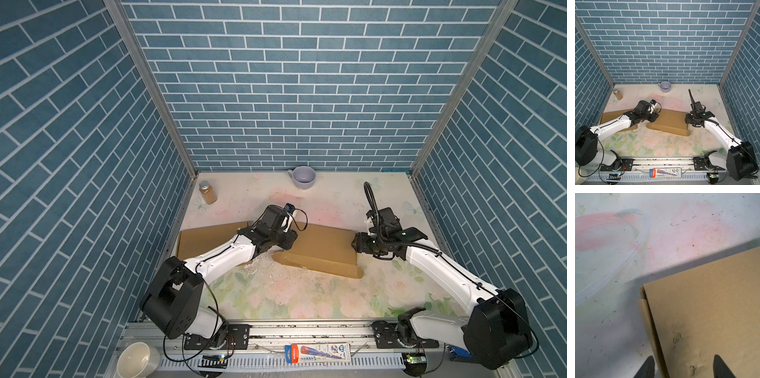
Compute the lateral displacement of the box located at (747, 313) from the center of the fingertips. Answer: That's 8.6 centimetres to the right.
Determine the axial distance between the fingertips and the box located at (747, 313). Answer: Roughly 6.4 centimetres.
